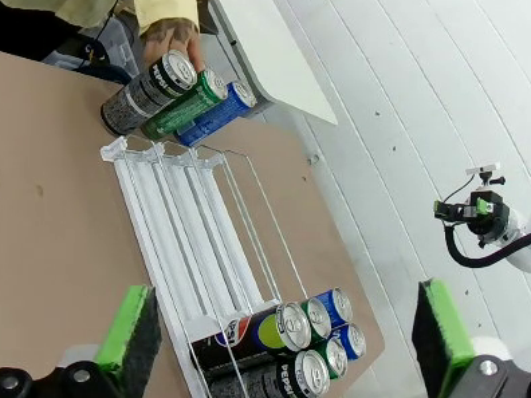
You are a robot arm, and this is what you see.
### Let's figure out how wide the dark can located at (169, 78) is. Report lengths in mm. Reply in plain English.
The breadth of the dark can located at (169, 78) is about 52 millimetres.

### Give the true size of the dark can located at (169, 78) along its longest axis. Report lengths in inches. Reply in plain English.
At its longest, the dark can located at (169, 78) measures roughly 5.6 inches.

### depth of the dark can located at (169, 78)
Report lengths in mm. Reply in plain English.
From the lens, the dark can located at (169, 78) is about 600 millimetres away.

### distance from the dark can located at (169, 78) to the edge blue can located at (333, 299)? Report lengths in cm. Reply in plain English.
A string stretched from the dark can located at (169, 78) to the edge blue can located at (333, 299) would measure 35.8 centimetres.

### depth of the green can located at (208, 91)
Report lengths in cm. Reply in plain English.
The green can located at (208, 91) sits 67.2 centimetres from the camera.

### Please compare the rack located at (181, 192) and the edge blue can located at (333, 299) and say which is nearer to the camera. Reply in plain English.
Between the rack located at (181, 192) and the edge blue can located at (333, 299), the one closer to the camera is the edge blue can.

